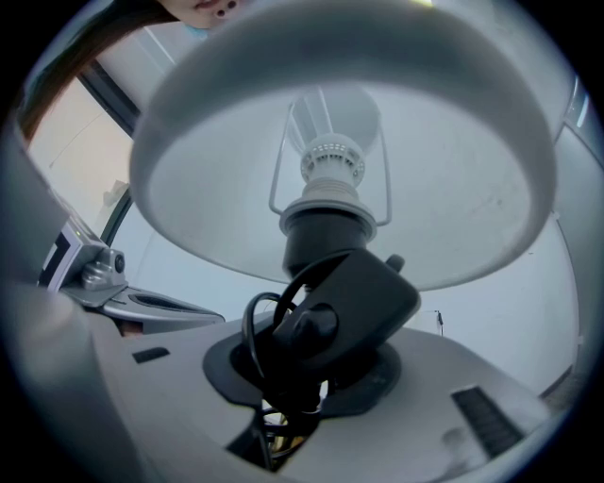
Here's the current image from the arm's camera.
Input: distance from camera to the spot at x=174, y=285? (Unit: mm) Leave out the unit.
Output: 468
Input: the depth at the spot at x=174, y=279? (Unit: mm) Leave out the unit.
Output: 467
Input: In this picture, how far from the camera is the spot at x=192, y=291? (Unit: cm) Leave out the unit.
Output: 51.8
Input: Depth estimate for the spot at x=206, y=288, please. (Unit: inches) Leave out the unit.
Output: 22.3
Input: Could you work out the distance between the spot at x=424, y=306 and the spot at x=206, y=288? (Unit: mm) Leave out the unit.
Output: 1257
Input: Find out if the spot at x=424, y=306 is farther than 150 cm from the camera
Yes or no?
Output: No
